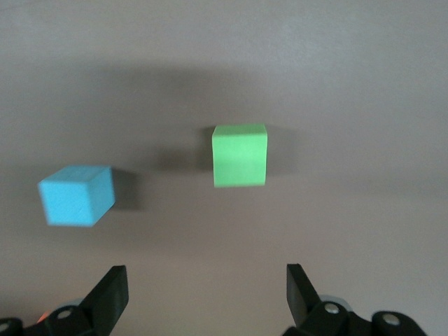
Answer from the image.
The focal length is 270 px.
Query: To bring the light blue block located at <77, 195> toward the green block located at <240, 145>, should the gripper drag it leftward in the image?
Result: No
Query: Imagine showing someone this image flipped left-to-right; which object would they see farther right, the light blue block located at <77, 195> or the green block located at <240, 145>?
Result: The light blue block
